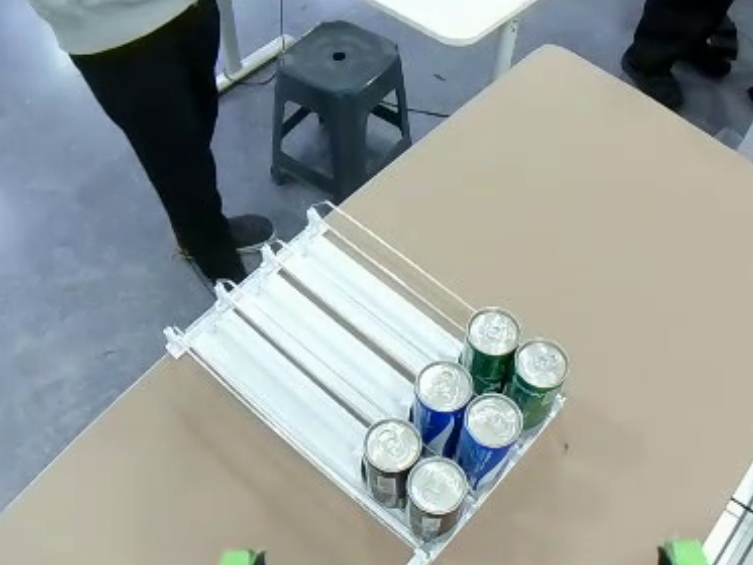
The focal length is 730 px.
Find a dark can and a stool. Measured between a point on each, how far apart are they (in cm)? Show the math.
Dark can: pixel (443, 392), depth ≈ 64.2 cm
Stool: pixel (338, 73), depth ≈ 170.1 cm
Gap in the image plane ≈ 75.4 cm
Depth gap = 170.1 − 64.2 = 105.9 cm
Total distance = √(gap in the image plane² + depth gap²) = √(75.4² + 105.9²) = 130.0 cm
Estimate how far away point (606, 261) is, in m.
0.913
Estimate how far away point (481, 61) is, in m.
2.407
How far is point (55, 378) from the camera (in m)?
1.654
